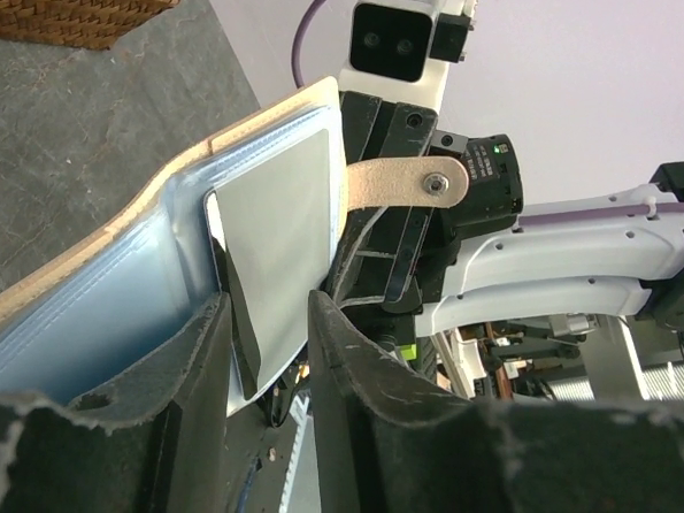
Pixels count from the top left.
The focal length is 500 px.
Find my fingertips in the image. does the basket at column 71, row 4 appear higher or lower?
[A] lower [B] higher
[B]
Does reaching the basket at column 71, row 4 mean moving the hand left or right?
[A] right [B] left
[B]
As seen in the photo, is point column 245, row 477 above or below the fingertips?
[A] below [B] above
[A]
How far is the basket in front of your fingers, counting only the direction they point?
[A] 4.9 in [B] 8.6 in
[B]
